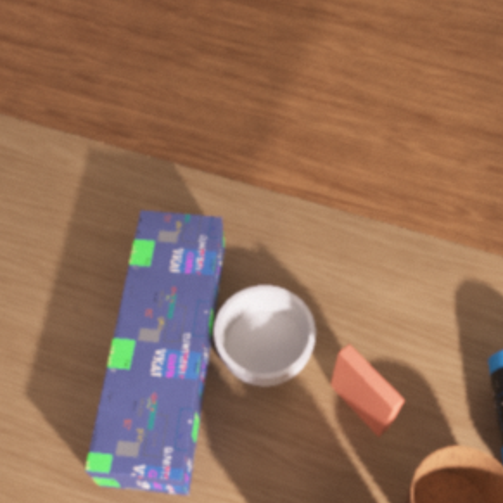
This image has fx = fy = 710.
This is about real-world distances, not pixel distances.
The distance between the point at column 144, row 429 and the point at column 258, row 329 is 16.1 cm.
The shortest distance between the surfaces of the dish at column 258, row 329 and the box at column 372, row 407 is 2.8 cm.
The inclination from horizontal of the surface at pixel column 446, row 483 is 1 deg.
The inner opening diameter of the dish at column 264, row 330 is 8.4 cm.
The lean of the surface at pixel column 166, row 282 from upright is 90 deg.
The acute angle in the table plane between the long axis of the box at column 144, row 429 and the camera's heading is 8 deg.
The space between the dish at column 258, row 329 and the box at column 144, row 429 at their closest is 0.6 cm.
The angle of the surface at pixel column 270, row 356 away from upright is 90 deg.
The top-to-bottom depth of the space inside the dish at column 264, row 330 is 3.4 cm.
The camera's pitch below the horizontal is 60 deg.
